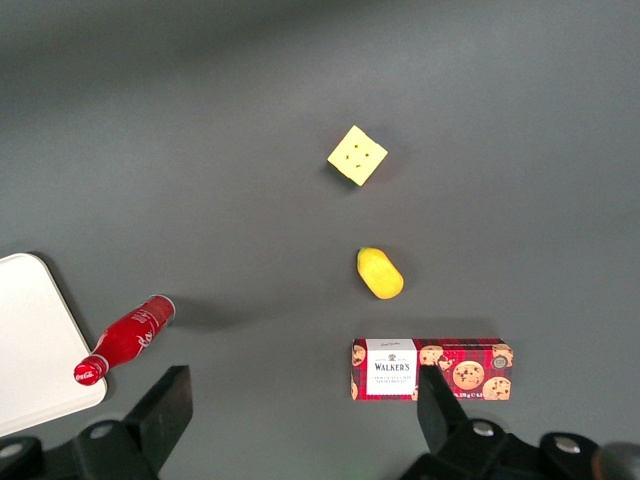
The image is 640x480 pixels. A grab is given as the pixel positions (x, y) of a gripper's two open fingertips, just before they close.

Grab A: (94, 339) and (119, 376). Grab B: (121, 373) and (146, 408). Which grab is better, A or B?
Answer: A

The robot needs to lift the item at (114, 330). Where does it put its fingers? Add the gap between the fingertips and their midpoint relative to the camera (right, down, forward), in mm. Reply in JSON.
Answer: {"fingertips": [[90, 341], [122, 371]], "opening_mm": 50, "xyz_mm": [-256, 136, 449]}

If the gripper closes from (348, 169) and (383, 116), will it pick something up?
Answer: No

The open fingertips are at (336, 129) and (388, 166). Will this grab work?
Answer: Yes

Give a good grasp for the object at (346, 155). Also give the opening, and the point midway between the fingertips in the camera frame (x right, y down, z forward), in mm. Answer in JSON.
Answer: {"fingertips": [[333, 139], [376, 174]], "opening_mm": 77, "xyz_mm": [42, -115, 532]}

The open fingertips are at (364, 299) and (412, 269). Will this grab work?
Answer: Yes

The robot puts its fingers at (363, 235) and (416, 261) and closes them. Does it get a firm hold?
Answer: No

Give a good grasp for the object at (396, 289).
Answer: [[359, 284], [396, 257]]

